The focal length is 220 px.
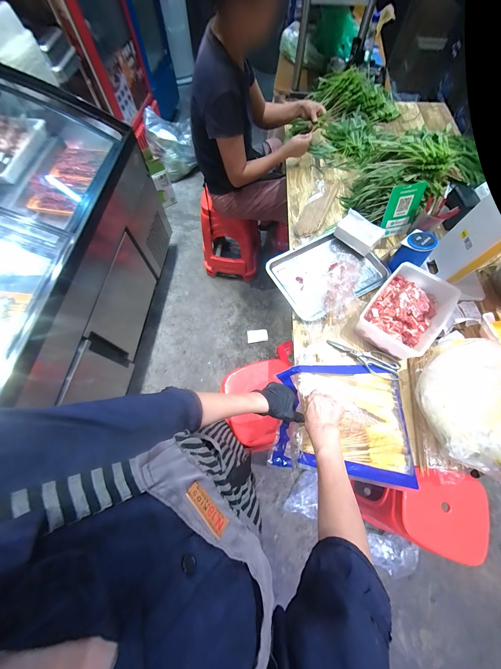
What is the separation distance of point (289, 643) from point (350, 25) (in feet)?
6.230

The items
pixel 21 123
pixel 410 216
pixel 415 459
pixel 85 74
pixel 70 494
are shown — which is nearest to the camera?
pixel 70 494

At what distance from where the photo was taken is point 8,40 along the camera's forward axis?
0.875 m

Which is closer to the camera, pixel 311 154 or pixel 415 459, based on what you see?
pixel 415 459

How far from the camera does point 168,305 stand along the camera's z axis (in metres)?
1.445

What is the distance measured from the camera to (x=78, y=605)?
0.117 meters

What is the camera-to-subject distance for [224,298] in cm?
147.7

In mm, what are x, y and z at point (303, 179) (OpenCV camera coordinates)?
(207, -599, 864)

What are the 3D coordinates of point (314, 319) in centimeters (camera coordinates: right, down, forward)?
(18.8, -4.4, 65.5)

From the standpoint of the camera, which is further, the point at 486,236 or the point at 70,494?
the point at 486,236

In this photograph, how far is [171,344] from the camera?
1.367 metres

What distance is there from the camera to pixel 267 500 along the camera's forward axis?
1.059m

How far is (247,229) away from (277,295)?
0.462 m

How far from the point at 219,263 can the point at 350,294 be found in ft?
3.115

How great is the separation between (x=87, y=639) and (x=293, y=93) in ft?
5.180

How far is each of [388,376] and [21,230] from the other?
1.215 m

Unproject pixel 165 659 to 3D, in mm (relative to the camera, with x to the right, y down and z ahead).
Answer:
(-49, 189, 130)

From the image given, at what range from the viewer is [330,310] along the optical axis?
64.1 cm

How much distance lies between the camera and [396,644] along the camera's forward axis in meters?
0.836

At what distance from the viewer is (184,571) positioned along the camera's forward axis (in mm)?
170

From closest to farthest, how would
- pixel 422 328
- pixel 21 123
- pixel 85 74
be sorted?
1. pixel 422 328
2. pixel 21 123
3. pixel 85 74

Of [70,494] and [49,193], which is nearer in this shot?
[70,494]

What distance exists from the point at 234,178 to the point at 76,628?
106.9 cm
